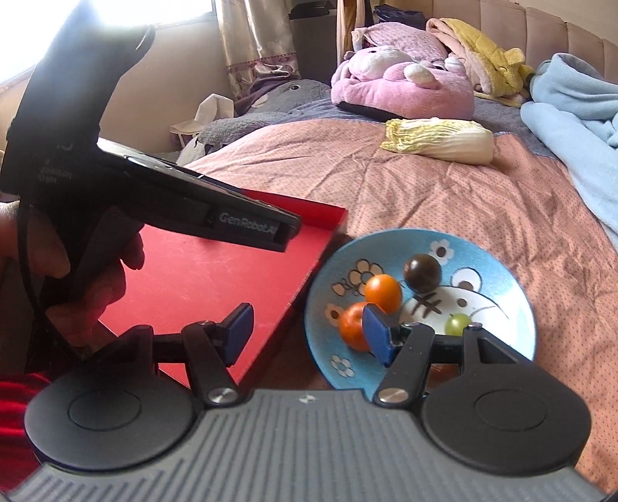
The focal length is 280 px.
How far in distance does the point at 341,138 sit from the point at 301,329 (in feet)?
1.408

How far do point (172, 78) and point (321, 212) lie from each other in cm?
135.9

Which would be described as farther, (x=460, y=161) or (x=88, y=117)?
(x=460, y=161)

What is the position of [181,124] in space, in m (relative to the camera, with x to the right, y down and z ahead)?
(-0.656, -0.602, 1.303)

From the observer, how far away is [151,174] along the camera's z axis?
0.089 metres

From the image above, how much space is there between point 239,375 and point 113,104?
52.90 inches

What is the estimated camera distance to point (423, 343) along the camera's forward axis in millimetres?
79

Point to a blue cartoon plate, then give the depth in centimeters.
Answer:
[502,270], 23.5 centimeters

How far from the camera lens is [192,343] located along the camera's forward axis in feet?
0.256

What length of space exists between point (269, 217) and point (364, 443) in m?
0.107

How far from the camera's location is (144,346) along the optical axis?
71 mm

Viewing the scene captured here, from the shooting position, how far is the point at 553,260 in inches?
10.10

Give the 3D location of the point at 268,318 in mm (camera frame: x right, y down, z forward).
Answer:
(-35, 67, 244)

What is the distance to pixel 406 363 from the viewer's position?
0.069 meters

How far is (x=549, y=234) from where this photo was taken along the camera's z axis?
0.289m

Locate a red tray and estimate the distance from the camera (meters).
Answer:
(201,278), 0.286 meters

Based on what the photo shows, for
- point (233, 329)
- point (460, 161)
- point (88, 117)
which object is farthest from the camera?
point (460, 161)

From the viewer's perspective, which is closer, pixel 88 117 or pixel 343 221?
pixel 88 117

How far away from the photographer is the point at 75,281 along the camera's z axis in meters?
0.104
